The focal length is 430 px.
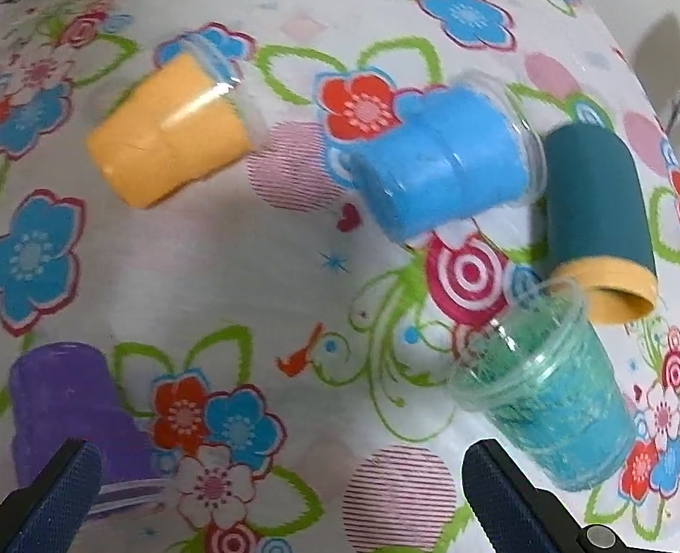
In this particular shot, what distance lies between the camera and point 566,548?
6.4 centimetres

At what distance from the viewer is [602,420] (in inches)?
6.07

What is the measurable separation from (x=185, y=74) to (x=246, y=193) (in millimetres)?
79

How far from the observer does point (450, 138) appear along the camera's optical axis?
19.0cm

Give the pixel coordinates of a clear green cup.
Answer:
(545,393)

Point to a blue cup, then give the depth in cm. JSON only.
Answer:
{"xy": [447, 167], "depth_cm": 19.1}

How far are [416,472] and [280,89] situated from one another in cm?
24.4

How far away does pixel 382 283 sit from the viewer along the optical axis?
228mm

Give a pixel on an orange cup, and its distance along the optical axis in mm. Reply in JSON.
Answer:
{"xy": [172, 139], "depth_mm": 191}

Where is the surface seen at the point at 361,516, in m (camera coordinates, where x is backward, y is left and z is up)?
(-0.189, -0.014, -0.116)

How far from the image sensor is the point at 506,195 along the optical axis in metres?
0.20

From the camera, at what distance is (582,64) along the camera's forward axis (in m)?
0.31

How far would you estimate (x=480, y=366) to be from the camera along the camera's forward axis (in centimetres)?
20.9

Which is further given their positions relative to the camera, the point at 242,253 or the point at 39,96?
the point at 39,96

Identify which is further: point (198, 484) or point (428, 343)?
point (428, 343)

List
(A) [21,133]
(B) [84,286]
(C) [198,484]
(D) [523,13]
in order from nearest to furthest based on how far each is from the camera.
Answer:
1. (C) [198,484]
2. (B) [84,286]
3. (A) [21,133]
4. (D) [523,13]

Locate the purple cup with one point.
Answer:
[72, 408]

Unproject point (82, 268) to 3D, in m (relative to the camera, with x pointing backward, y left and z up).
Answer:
(-0.220, 0.148, 0.008)

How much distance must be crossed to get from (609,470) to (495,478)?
0.11m

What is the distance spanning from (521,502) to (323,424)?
13.3 centimetres

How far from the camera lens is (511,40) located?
308mm
